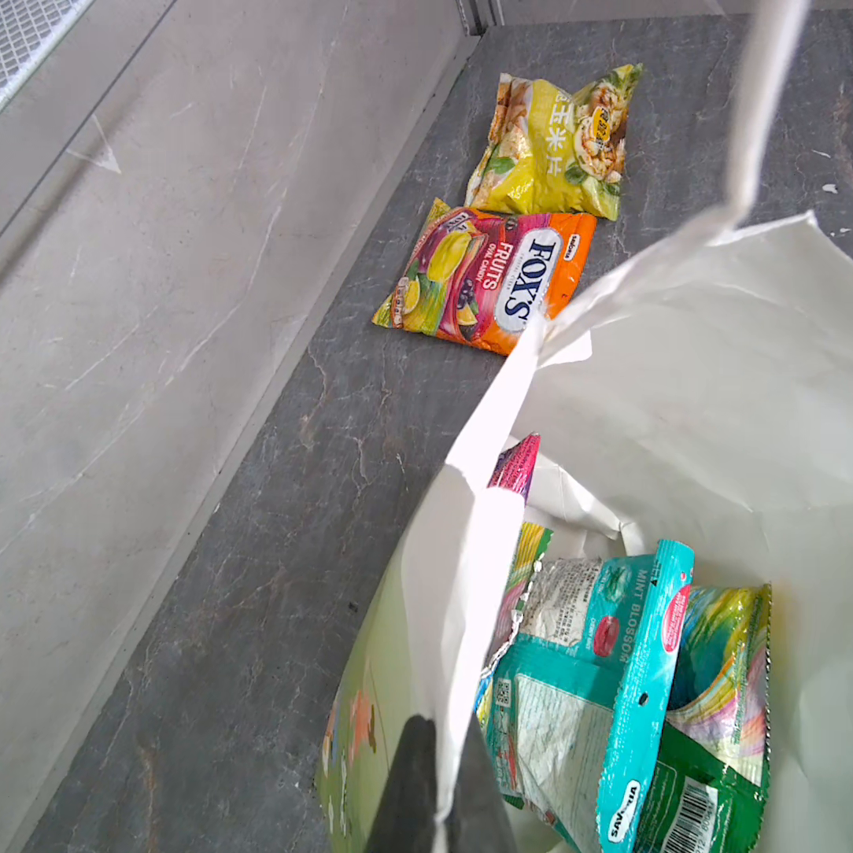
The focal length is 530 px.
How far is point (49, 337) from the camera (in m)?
0.365
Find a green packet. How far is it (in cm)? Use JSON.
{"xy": [703, 811], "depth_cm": 21.3}
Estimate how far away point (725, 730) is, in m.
0.214
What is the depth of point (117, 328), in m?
0.400
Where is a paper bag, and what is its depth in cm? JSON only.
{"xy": [760, 418], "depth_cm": 18.4}
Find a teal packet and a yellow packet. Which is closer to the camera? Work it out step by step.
Teal packet: at (581, 683), depth ≈ 23.3 cm
Yellow packet: at (555, 152), depth ≈ 43.5 cm
Compare the depths: 23.3 < 43.5
Closer: teal packet
